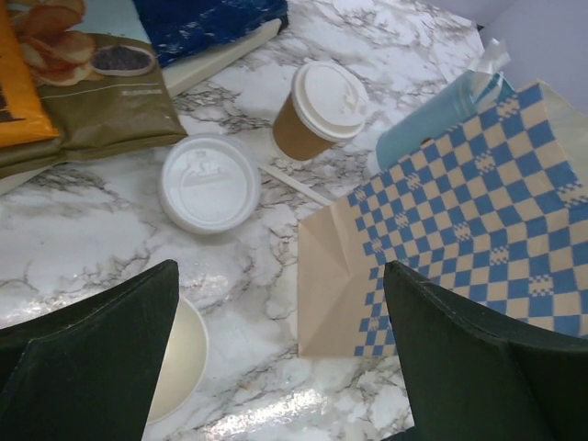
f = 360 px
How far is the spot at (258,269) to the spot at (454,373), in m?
0.308 m.
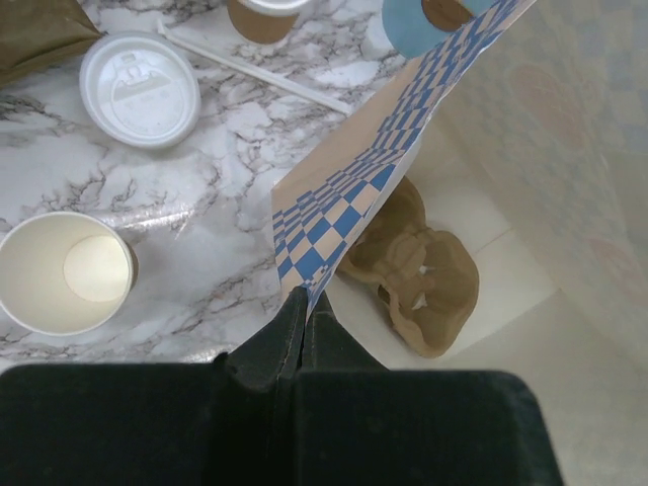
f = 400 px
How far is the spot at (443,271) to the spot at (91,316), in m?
0.319 m.
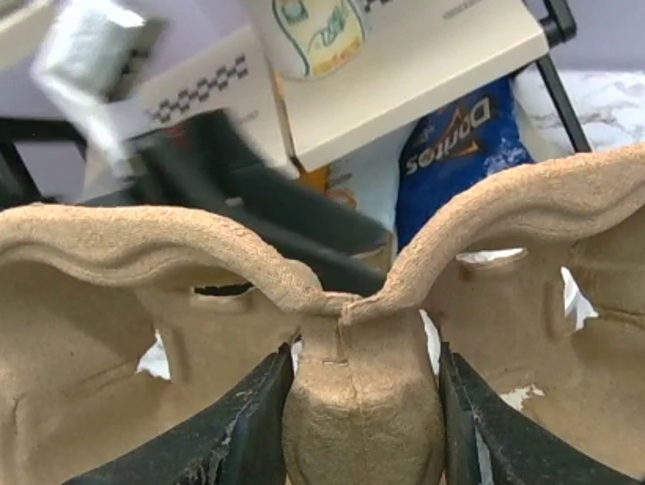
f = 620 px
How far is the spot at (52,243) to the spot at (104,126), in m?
0.149 m.
